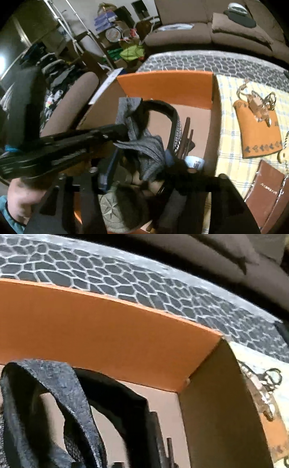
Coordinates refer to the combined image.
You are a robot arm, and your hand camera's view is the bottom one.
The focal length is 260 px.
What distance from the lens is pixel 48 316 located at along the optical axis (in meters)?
0.194

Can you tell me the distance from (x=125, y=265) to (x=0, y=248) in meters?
0.221

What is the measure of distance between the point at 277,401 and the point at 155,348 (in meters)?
0.297

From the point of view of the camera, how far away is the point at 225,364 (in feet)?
0.784

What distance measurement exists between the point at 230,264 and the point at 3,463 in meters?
1.129

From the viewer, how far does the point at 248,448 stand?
19.1 cm

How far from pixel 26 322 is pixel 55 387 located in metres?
0.080

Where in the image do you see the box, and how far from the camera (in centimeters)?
(90,310), 20.0 centimeters

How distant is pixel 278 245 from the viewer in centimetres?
153.8

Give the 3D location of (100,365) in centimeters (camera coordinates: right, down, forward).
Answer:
(-4.2, 1.3, 24.3)

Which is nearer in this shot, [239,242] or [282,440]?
[282,440]

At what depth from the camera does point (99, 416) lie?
228 mm

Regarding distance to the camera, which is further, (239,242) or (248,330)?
(239,242)

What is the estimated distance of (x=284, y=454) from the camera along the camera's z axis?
0.298 m

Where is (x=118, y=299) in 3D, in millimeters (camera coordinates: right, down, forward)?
(-19, -40, 201)

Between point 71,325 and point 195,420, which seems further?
point 195,420

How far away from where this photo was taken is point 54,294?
18.4 centimetres

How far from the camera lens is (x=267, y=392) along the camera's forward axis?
32.0 cm
